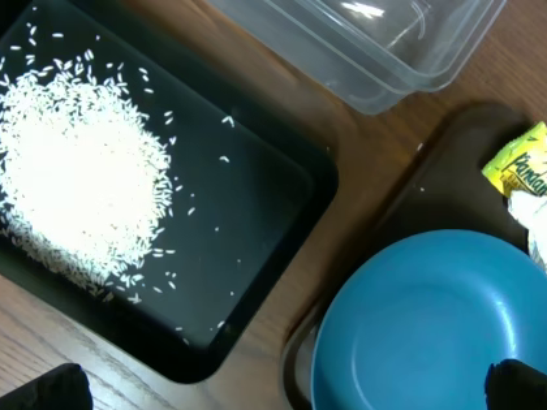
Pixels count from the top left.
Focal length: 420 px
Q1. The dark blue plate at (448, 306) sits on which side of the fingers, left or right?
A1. Right

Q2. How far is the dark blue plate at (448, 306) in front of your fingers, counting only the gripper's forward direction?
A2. About 21.0 cm

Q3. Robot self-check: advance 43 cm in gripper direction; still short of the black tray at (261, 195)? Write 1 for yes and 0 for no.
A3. 0

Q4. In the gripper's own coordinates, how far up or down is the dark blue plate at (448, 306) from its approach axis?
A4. Down: 12.8 cm

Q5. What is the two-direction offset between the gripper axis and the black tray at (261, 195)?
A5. Left: 1.8 cm; down: 4.3 cm

